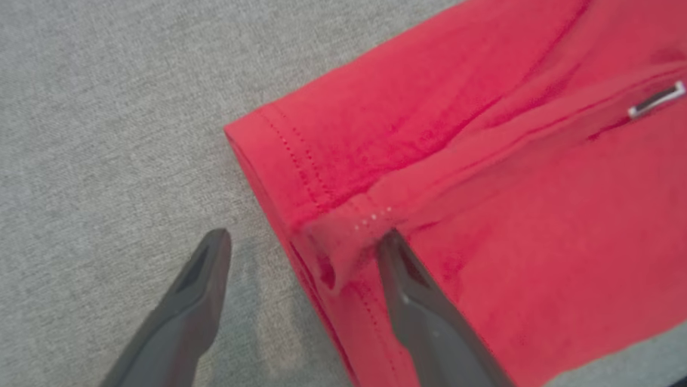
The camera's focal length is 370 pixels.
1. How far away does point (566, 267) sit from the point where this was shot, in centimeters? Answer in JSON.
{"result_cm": 13.0}
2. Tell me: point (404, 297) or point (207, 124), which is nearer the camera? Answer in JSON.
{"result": "point (404, 297)"}
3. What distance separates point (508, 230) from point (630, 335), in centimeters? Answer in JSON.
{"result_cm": 5.7}
